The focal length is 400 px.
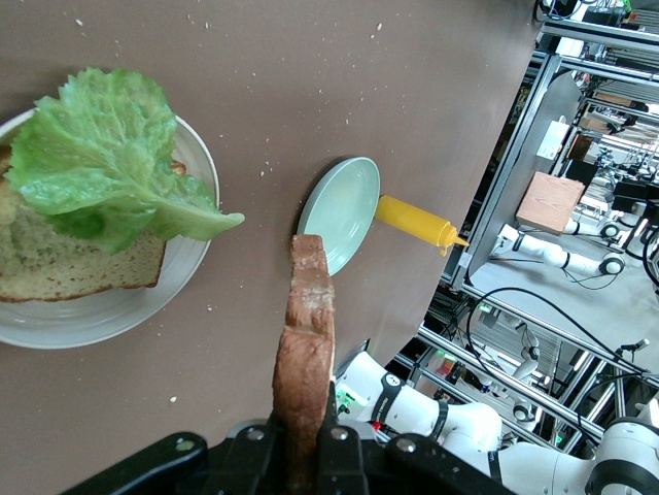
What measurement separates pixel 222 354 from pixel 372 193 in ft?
1.106

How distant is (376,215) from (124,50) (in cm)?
53.5

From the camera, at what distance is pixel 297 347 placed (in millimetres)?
128

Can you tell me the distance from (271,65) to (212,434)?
52.9 cm

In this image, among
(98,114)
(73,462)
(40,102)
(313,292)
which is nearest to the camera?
(313,292)

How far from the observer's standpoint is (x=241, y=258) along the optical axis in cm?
48.3

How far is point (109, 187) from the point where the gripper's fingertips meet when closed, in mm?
196

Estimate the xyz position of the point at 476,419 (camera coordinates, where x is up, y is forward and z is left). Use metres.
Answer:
(-0.403, 0.955, -0.345)

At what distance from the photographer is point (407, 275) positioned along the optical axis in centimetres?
116.8

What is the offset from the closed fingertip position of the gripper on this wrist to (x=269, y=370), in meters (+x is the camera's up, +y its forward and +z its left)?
(-0.140, 0.515, 0.098)

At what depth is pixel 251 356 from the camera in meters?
0.606

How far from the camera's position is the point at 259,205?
47.0 cm

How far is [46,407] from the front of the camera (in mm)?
347

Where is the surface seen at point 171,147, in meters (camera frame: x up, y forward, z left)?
(0.078, 0.299, 0.122)

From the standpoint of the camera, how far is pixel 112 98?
25.3 cm

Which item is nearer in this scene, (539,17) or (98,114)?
(98,114)

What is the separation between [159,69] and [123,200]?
0.109m

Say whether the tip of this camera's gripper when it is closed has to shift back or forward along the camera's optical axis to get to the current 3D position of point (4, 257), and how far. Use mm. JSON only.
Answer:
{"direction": "forward", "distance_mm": 84}

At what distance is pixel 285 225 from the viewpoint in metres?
0.531

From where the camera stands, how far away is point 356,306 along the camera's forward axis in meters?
0.912

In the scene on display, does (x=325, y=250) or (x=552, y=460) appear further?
(x=552, y=460)

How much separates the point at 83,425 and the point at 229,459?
37.9 cm

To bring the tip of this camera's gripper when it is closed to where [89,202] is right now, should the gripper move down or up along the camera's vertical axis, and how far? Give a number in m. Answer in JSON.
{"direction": "up", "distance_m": 0.093}

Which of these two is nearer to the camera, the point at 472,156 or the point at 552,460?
the point at 552,460

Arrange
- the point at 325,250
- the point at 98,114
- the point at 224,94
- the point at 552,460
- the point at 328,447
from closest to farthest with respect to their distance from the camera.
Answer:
the point at 328,447 → the point at 98,114 → the point at 224,94 → the point at 325,250 → the point at 552,460

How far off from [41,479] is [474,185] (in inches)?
53.42

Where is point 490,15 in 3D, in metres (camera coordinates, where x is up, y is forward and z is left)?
(0.486, 0.816, -0.325)
